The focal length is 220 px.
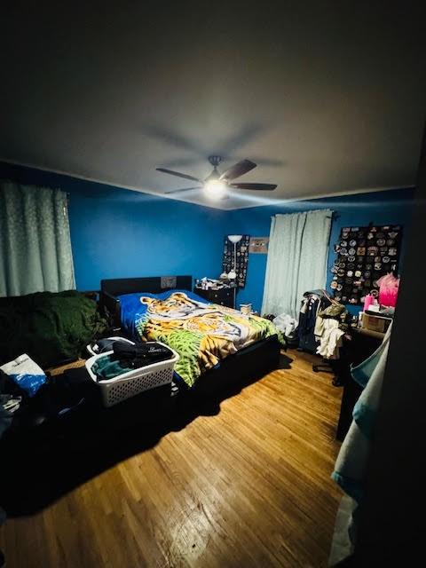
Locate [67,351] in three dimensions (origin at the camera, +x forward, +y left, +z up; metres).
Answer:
(2.75, 1.80, -0.83)

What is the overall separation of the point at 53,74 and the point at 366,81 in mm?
1823

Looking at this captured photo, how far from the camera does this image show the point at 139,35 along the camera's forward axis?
42.2 inches

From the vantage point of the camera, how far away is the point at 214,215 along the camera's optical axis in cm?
500

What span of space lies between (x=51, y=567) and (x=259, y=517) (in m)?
1.06

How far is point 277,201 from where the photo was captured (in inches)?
162

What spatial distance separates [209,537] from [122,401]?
94 cm

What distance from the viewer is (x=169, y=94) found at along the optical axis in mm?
1453

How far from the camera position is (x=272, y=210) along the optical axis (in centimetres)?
436

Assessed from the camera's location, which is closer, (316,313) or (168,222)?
(316,313)

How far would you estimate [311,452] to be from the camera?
1744 mm

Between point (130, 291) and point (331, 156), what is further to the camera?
point (130, 291)

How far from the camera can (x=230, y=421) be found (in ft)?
6.65

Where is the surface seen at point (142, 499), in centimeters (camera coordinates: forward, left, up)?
(136, 43, -131)

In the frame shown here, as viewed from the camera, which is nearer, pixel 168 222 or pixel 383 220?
pixel 383 220

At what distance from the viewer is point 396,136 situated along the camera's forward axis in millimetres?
1777

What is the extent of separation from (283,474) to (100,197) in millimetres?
3959

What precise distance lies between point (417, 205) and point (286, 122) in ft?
5.13

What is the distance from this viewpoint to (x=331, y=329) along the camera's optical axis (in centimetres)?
281

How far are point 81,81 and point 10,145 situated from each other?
1.58 m

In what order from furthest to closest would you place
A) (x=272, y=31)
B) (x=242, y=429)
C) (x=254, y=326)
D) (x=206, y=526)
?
(x=254, y=326)
(x=242, y=429)
(x=206, y=526)
(x=272, y=31)

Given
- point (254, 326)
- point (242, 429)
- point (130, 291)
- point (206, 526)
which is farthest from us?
point (130, 291)

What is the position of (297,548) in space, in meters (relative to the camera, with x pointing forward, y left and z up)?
(1.16, -0.44, -1.38)
